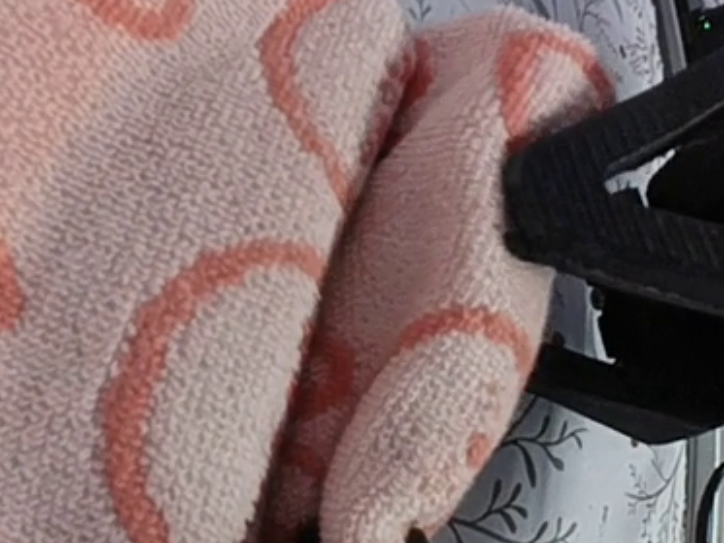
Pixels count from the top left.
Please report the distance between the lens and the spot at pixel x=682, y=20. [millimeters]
~413 mm

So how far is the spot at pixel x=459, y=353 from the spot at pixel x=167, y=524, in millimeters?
~43 mm

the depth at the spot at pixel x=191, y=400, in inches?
~3.1 in

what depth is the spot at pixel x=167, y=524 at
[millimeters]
~73 mm

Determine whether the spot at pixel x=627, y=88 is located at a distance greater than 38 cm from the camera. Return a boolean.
false

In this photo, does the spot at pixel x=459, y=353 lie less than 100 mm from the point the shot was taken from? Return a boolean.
true

